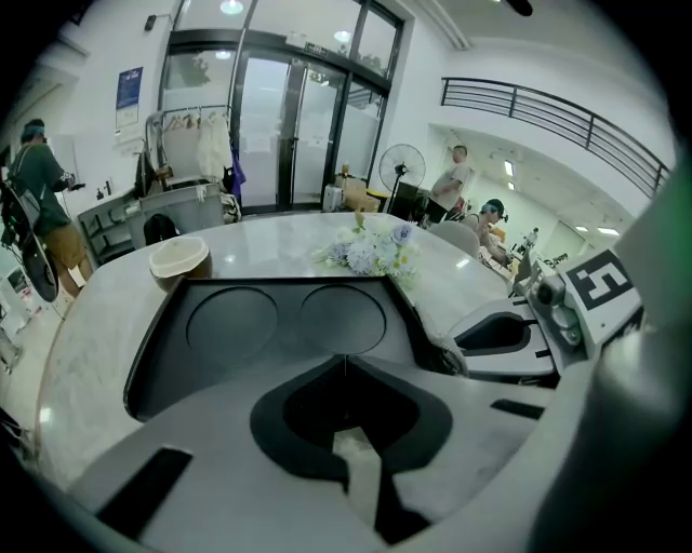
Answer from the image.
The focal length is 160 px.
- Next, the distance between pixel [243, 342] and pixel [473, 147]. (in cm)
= 614.7
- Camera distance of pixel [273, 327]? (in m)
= 0.129
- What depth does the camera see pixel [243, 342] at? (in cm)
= 11.2
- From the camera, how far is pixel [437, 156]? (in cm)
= 330.9
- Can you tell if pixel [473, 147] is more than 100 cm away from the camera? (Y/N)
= Y.
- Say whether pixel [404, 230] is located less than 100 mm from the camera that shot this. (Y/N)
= N.
